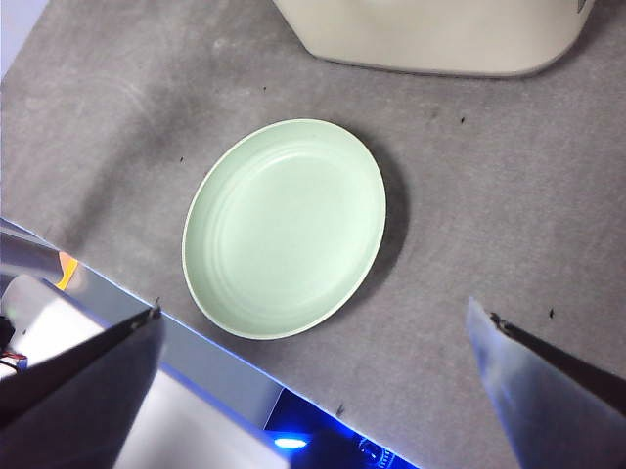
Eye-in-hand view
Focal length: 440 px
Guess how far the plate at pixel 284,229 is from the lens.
Approx. 0.40 meters

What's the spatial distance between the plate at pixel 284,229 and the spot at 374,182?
Approx. 0.09 meters

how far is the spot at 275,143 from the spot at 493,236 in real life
Approx. 0.21 meters

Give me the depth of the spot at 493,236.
Approx. 0.32 meters

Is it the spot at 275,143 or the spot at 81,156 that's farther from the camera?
The spot at 81,156

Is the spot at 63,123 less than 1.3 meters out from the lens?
Yes

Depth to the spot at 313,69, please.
Approx. 0.45 meters

